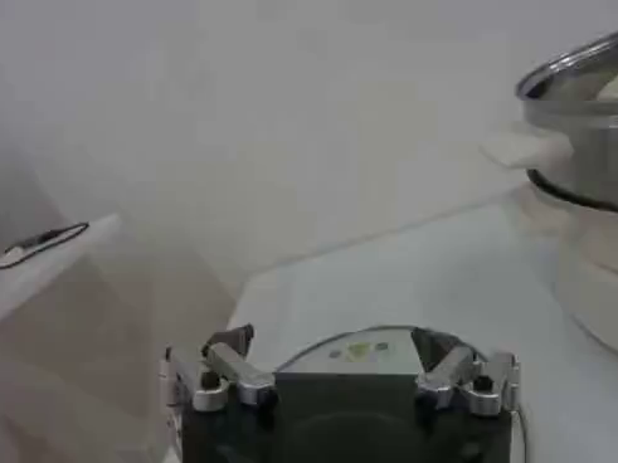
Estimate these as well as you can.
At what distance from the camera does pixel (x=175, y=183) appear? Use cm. 72.7 cm.
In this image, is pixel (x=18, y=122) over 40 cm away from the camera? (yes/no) Yes.
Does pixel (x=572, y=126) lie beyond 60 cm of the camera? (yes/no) No.
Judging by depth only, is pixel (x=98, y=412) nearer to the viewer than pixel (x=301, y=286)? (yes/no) No.
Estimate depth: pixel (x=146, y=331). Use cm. 88.0 cm.
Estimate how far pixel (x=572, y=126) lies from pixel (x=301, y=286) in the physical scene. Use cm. 47.4 cm.
